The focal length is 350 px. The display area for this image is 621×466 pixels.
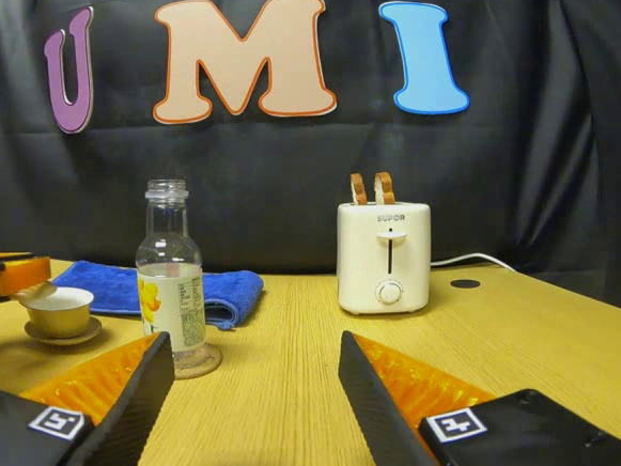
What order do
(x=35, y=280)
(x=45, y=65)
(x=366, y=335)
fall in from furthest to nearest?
(x=45, y=65) → (x=366, y=335) → (x=35, y=280)

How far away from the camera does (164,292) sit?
0.918 ft

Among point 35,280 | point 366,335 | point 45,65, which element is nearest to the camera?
point 35,280

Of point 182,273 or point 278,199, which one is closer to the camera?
point 182,273

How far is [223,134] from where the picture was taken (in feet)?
2.09

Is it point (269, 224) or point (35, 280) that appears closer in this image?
point (35, 280)

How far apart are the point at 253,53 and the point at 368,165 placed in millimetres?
349

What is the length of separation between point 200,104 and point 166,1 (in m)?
0.33

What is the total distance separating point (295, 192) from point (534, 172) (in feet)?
1.78

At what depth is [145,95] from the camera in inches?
24.02

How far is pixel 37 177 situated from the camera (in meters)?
0.60

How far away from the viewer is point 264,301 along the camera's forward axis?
550 mm

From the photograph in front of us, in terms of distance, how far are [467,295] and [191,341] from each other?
0.44 m

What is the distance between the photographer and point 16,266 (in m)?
0.23

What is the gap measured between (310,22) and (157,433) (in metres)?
0.79

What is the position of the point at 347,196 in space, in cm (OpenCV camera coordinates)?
(7.5, -8.2, 67.1)

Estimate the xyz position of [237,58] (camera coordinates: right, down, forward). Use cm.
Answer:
(-14.1, -40.1, 59.5)

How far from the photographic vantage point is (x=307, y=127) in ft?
2.09

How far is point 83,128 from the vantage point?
61.6cm

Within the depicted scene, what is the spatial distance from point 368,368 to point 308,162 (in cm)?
57.5

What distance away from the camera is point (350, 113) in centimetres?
63.3

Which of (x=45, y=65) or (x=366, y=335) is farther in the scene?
(x=45, y=65)

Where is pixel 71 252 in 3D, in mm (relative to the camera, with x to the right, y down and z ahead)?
(-565, 73, 670)
